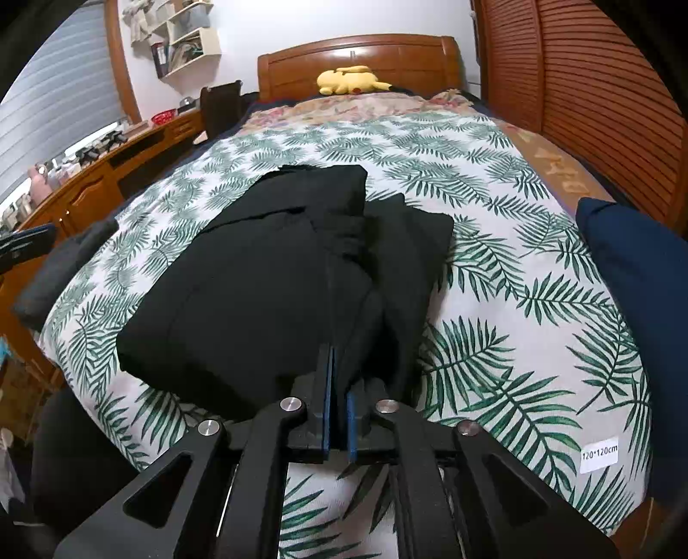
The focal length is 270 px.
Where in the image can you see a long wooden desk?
[102, 171]

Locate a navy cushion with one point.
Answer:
(636,293)

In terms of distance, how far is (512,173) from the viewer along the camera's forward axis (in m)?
0.36

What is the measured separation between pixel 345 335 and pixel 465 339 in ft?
0.38

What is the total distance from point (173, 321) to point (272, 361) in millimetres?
82

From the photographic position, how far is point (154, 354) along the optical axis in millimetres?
154

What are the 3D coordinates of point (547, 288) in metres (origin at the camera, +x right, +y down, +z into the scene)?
(0.199, 0.003, 0.193)

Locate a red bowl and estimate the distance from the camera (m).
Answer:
[163,115], 1.366 m

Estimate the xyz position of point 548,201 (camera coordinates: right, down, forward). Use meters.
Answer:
(0.320, -0.127, 0.289)

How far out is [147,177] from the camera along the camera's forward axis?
1257mm

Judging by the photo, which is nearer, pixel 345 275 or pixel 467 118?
pixel 345 275

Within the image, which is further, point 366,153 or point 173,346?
point 366,153

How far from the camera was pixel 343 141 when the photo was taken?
2.058ft

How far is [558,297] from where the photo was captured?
0.584 feet

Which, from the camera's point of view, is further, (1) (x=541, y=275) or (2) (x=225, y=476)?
(1) (x=541, y=275)

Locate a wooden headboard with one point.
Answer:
(356, 56)

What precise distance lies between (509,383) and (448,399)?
48mm

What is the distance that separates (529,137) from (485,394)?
1.999ft

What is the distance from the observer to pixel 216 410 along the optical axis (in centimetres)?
15.6

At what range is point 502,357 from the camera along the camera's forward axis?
0.16 metres

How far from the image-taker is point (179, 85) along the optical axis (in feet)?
4.99
